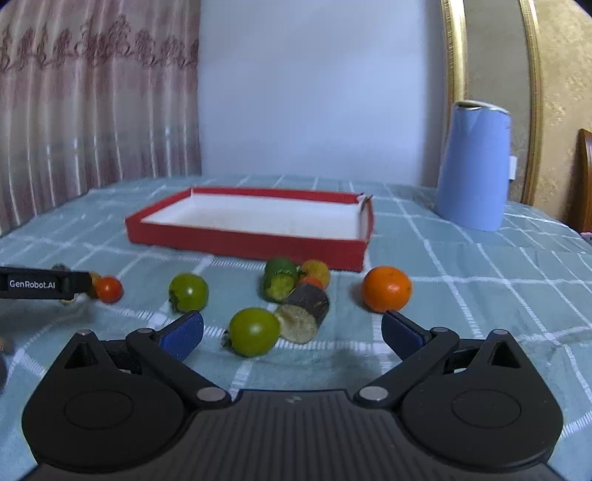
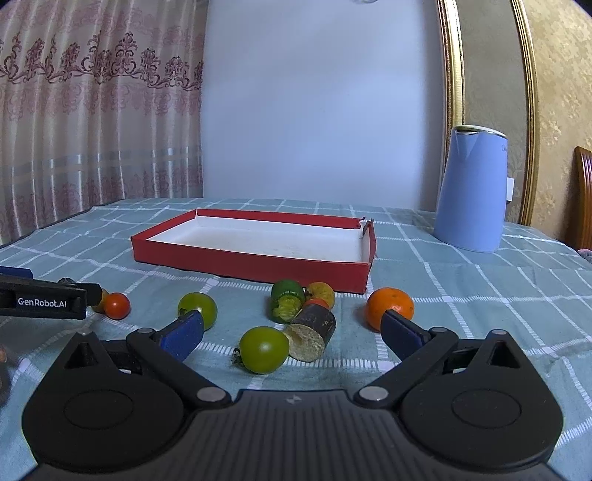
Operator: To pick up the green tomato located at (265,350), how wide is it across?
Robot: 3.2 cm
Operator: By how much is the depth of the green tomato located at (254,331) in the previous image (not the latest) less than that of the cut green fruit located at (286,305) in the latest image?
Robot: 6.7 cm
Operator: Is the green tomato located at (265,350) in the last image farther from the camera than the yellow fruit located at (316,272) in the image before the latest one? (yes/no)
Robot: No
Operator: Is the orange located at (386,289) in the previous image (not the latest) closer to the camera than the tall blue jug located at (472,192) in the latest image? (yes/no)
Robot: Yes
